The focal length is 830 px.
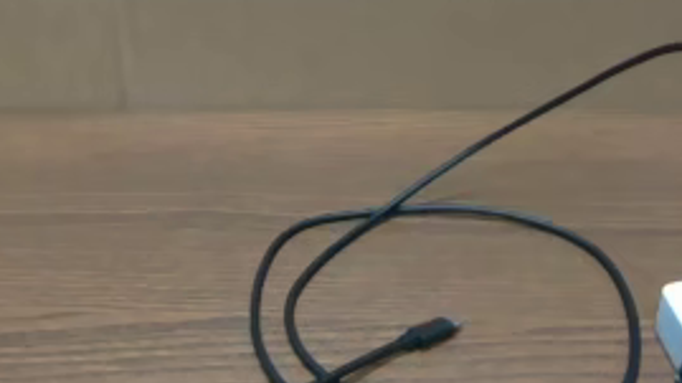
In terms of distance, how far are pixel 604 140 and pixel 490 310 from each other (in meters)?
0.216

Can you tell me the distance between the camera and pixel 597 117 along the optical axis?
61.4 cm

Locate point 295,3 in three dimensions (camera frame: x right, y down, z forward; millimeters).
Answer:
(-34, -138, 598)

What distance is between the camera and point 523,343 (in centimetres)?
39.6

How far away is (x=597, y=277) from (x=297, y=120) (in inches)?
10.18

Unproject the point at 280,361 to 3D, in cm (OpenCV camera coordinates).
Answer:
(-2.9, 7.7, 38.4)

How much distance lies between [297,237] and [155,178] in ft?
0.394

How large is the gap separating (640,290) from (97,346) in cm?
27.0

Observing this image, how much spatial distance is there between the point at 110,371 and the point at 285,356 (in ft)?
0.266

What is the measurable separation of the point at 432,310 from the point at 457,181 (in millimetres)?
135

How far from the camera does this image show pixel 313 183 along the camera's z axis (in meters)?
0.532

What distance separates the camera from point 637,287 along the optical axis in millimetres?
434

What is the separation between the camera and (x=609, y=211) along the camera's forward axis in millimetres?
499

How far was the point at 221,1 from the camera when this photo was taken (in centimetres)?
59.9

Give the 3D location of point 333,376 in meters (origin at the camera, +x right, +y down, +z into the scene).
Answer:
(-0.004, 0.080, 0.367)

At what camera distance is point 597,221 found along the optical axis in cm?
48.8

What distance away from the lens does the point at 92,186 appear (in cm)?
53.2

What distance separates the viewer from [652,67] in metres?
0.618
